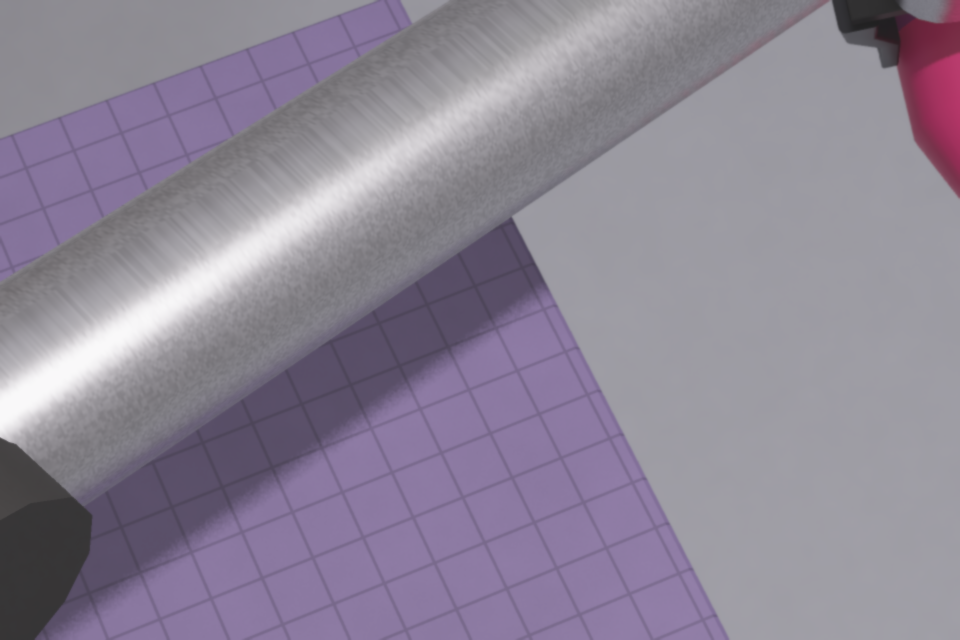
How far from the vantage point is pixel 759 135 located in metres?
2.167

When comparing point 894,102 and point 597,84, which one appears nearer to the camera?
point 597,84

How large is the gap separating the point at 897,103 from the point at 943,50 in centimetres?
113.2

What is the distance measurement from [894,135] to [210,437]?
1.137 m

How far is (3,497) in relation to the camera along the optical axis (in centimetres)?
63.8

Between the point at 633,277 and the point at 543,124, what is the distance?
1.384m

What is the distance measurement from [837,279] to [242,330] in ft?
4.772

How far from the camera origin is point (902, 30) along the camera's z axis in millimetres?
1076

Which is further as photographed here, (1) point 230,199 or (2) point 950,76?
(2) point 950,76

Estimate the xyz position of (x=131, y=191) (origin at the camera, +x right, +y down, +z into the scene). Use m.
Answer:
(-0.136, -0.050, 1.167)

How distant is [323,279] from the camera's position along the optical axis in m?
0.700

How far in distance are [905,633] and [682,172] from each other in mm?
381

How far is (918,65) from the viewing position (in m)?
1.068

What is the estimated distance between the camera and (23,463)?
25.72 inches

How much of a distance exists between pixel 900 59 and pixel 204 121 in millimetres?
280

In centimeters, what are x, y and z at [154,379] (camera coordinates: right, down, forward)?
(-7.3, 1.3, 67.8)

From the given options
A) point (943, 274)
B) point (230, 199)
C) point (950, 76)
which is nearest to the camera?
point (230, 199)

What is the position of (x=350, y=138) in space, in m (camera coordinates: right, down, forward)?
(-0.031, -0.043, 0.709)

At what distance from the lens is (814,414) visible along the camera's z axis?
206.1 centimetres

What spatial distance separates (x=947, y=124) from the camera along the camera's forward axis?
1058mm

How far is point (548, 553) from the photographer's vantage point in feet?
3.589

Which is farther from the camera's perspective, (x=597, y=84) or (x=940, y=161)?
(x=940, y=161)

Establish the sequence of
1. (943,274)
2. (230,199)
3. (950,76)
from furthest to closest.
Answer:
(943,274) → (950,76) → (230,199)
